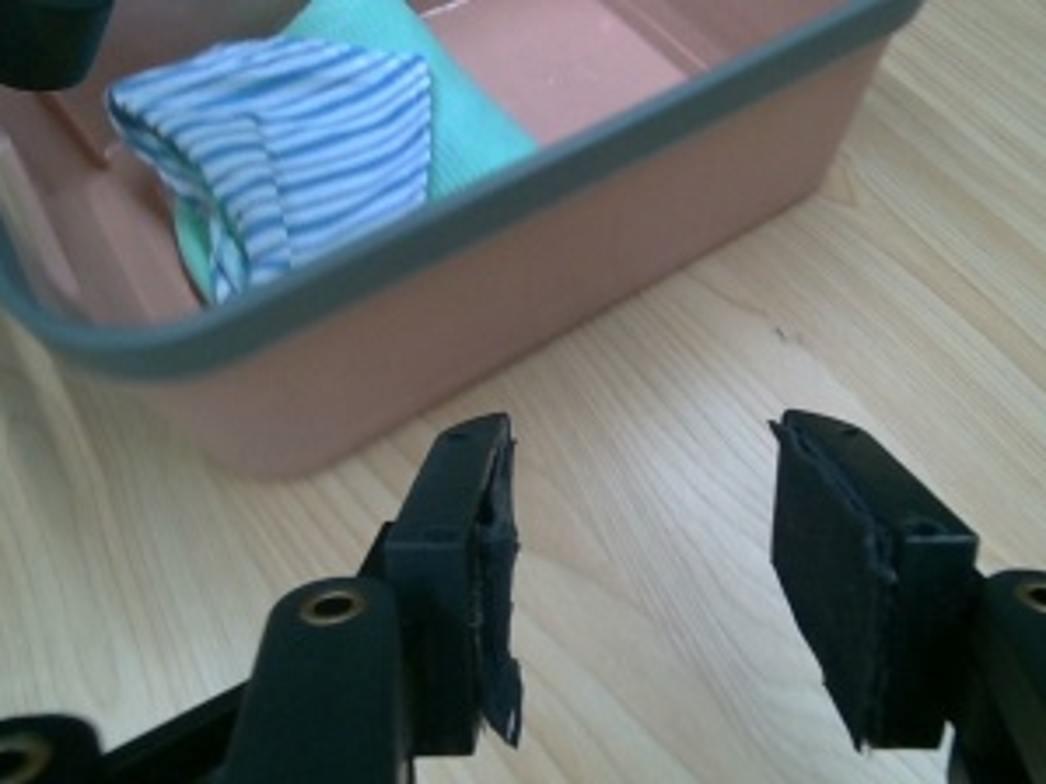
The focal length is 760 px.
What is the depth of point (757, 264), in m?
0.276
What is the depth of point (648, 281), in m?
0.265
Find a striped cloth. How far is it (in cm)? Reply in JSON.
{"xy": [278, 127], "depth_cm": 26.0}
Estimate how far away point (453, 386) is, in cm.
24.2
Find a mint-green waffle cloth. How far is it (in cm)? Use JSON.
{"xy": [484, 141], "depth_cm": 26.1}
